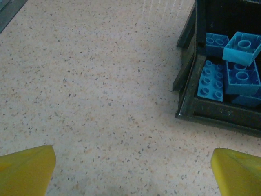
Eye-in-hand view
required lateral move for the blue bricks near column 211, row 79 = right
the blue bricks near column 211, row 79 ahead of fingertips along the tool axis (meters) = 0.128
